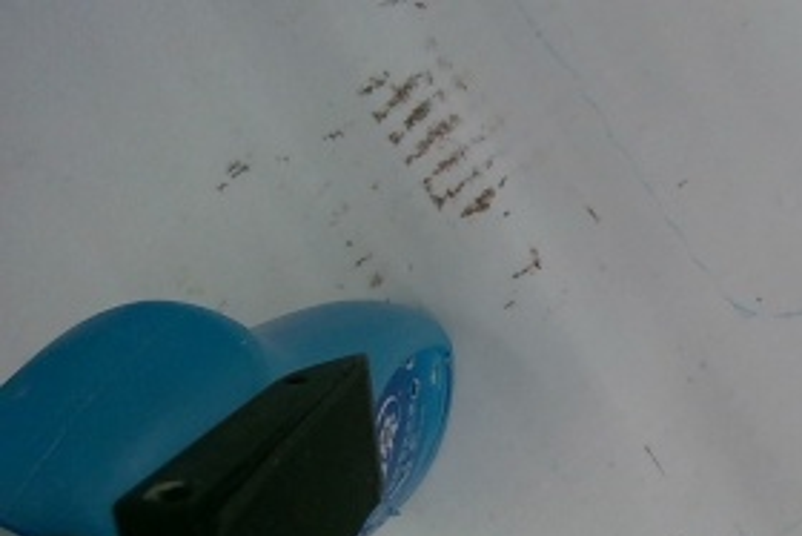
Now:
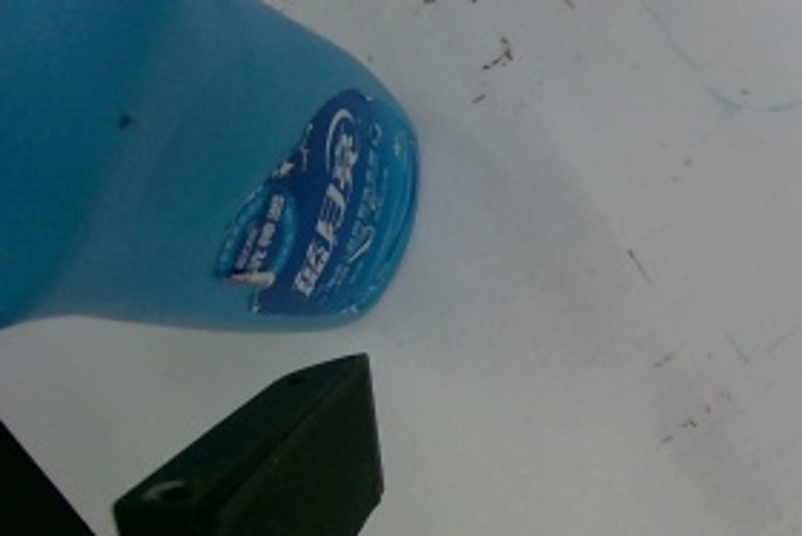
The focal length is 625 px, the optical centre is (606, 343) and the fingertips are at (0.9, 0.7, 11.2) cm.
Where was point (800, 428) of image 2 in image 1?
out of view
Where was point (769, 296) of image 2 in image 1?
[777, 489]
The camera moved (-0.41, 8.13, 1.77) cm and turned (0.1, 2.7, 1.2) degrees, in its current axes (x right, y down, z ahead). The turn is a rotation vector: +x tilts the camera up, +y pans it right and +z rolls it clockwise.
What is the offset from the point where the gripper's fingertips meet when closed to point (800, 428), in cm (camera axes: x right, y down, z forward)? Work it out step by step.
Same point in image 1: out of view, so can't triangulate
Depth ≈ 25.7 cm
Right of the camera = (x - centre x) * depth / focal length = (800 - 606) * 25.7 / 625 = 8.0 cm
Down from the camera = (y - centre y) * depth / focal length = (428 - 343) * 25.7 / 625 = 3.5 cm
From the fingertips = (right, down, depth) - fingertips = (8.0, 3.5, 25.7) - (0.9, 0.7, 11.2) = (7.1, 2.8, 14.5) cm
Would closing now pinch that exact spot? no
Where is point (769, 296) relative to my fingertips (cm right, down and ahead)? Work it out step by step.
Same point in image 1: (777, 489)
Lens distortion: small
With the camera's turn undone = (777, 489) rotated by (-0.1, -2.7, -1.2) degrees = (749, 485)
Parallax in y = 485 - 296 = 189 px
Pixels from centre = 485 - 343 = 142 px
Depth = (focal length * move down - pixels from centre * move ahead) / parallax = (625 * 8.13 - 142 * 1.77) / 189 = (5081.25 - 251.34) / 189 = 4829.91 / 189 = 25.6 cm
Right of the camera = (x - centre x) * depth / focal length = (769 - 606) * 25.6 / 625 = 6.7 cm
Down from the camera = (y - centre y) * depth / focal length = (296 - 343) * 25.6 / 625 = -1.9 cm
From the fingertips = (right, down, depth) - fingertips = (6.7, -1.9, 25.6) - (0.9, 0.7, 11.2) = (5.8, -2.6, 14.4) cm
Would closing now pinch that exact spot? no
